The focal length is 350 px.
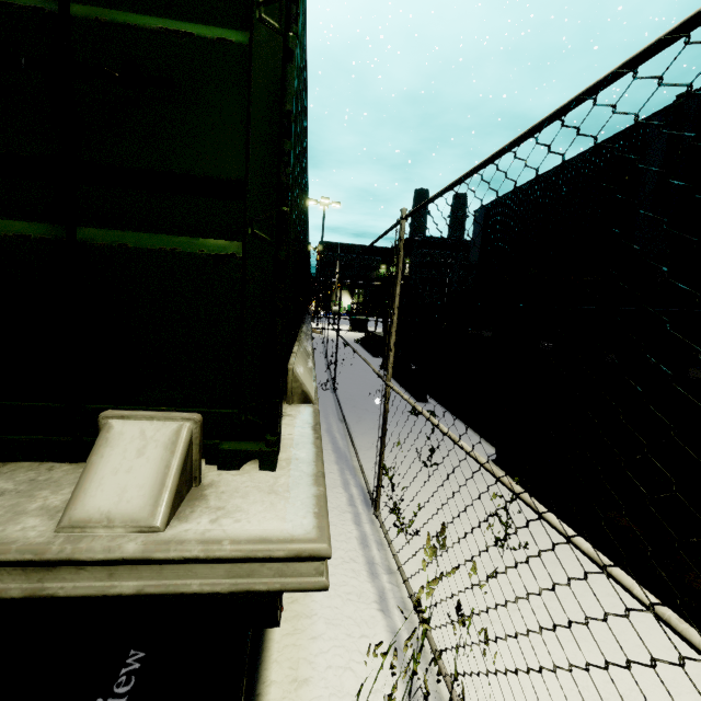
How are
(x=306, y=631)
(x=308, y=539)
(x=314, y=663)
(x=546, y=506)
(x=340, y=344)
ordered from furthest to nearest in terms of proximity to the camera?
(x=340, y=344) > (x=546, y=506) > (x=306, y=631) > (x=314, y=663) > (x=308, y=539)

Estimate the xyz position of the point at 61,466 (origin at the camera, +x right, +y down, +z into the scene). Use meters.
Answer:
(-1.06, 0.42, 1.29)

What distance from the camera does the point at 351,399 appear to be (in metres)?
8.41

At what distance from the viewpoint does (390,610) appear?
8.31 ft

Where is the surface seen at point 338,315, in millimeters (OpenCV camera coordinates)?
(-278, -835, 8484)

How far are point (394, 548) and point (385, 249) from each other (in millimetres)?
78447

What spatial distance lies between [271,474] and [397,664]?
68.7 inches

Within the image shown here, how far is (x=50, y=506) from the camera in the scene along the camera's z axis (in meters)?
1.05

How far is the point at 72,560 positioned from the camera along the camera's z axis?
890 millimetres

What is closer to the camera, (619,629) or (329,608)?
(329,608)

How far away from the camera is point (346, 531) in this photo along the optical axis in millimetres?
3301

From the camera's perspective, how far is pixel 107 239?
1.25 meters

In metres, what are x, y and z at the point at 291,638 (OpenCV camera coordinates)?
(-0.36, 1.76, 2.14)

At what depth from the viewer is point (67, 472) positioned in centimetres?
125

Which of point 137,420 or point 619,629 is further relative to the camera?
point 619,629

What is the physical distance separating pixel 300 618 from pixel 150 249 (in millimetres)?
2385

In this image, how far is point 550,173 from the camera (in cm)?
1055

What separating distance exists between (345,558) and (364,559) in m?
0.17

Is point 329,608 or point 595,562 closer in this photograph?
point 595,562

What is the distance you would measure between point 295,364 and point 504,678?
240 cm

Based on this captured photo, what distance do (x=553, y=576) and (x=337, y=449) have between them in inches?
115

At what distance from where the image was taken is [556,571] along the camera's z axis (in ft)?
10.4

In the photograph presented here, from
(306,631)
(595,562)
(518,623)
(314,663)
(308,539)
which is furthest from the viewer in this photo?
(518,623)
